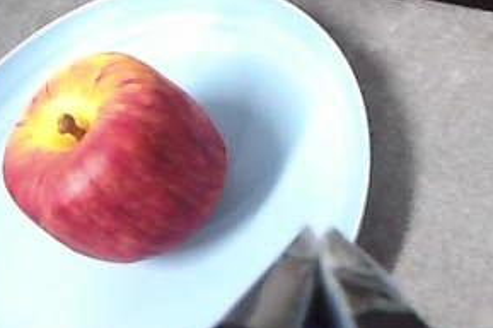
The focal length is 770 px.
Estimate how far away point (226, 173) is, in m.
0.290
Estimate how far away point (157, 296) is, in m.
0.289
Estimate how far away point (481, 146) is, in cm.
28.8
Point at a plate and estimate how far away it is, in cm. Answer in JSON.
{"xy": [270, 72], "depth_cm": 32.5}
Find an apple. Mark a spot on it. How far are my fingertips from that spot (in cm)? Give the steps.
Where the fingertips would meet: pixel (318, 251), depth: about 13.4 cm
Apple: pixel (116, 156), depth: about 24.8 cm
Forward = object depth - fingertip depth = 24.8 - 13.4 = 11.4 cm
Right of the fingertips: about -6.5 cm
Down from the fingertips: about -0.9 cm
Distance = sqrt(forward^2 + right^2 + down^2) = sqrt(11.4^2 + (-6.5)^2 + (-0.9)^2) = 13.2 cm
